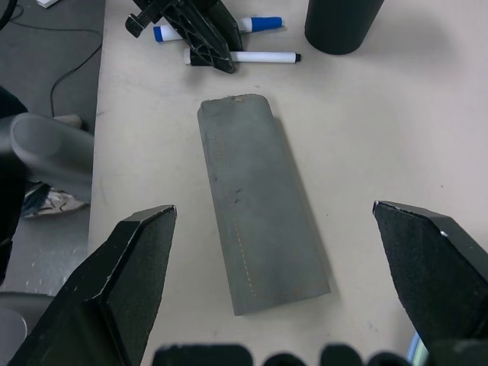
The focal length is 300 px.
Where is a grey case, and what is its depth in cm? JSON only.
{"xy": [273, 252], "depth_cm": 19.1}
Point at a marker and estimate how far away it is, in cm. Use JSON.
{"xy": [165, 33], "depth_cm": 29.7}
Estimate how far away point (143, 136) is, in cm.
24.9
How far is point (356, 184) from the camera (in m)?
0.230
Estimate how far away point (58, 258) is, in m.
0.856
